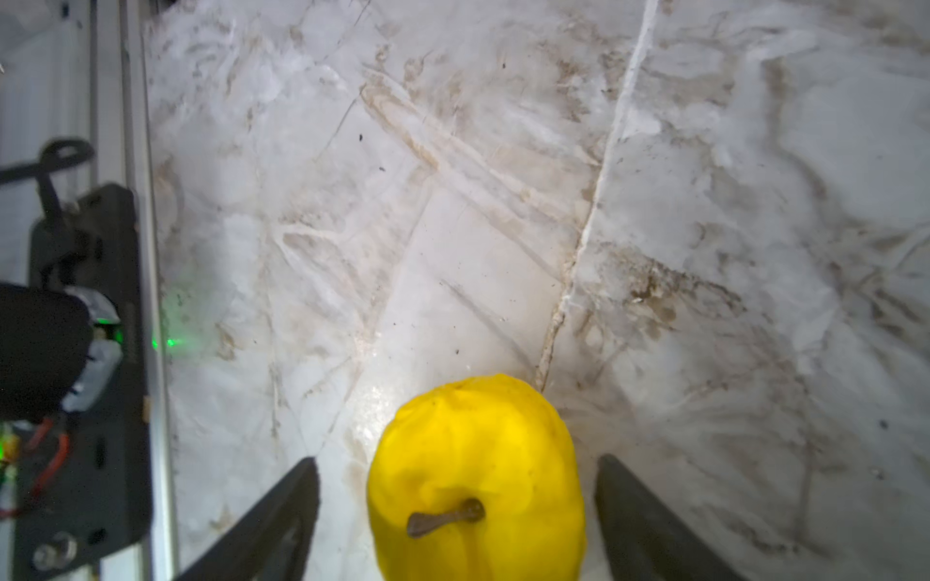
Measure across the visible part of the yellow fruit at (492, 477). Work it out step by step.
Actual size ≈ 5.4 cm
Opposite edges: (368, 477), (578, 477)
Apparent size = 578 - 368 = 210 px
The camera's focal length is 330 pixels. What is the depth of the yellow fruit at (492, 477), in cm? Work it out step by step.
Depth = focal length · actual size / apparent size = 330 · 5.4 / 210 = 8.5 cm
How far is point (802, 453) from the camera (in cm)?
11.7
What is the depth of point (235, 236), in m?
0.191
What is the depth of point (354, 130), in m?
0.193
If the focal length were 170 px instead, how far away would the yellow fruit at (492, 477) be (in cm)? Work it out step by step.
Depth = focal length · actual size / apparent size = 170 · 5.4 / 210 = 4.4 cm
